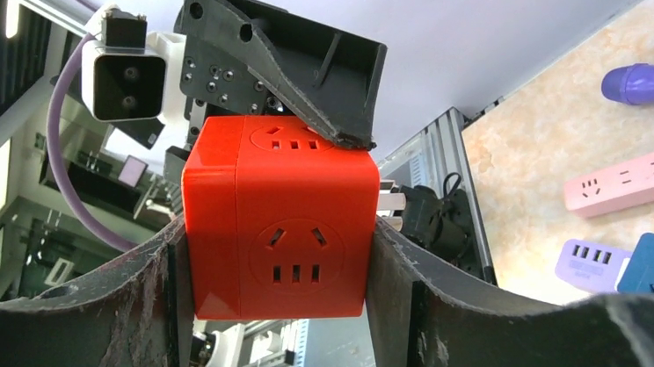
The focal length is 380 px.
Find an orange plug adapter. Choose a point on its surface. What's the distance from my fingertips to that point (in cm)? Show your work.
Where the fingertips would meet: pixel (285, 215), depth ≈ 14.9 cm
Orange plug adapter: pixel (280, 189), depth ≈ 11.1 cm
Ahead = object depth - fingertip depth = 11.1 - 14.9 = -3.8 cm
Right of the fingertips ≈ 0.0 cm
Down from the fingertips ≈ -1.3 cm
Straight-line distance = sqrt(ahead^2 + right^2 + down^2) = sqrt((-3.8)^2 + 0.0^2 + (-1.3)^2) = 4.0 cm
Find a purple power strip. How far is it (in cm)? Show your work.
Pixel: (592, 263)
Edge pixels: (585, 291), (597, 244)
Size in pixels = sqrt((597 - 585)^2 + (291 - 244)^2) = 49 px
Physical size ≈ 5.2 cm
Depth = focal length * physical size / size in pixels = 380 * 5.2 / 49 = 40.3 cm
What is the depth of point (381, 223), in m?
0.124
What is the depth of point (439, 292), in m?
0.072
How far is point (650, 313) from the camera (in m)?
0.033
